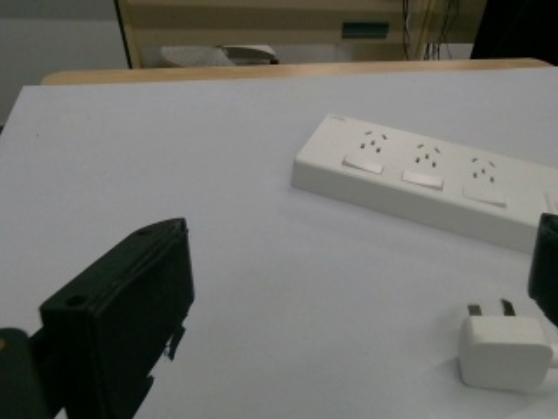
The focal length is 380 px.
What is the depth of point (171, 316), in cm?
8.0
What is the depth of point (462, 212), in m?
0.255
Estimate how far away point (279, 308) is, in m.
0.203
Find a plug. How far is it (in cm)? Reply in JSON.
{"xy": [510, 353], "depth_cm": 16.5}
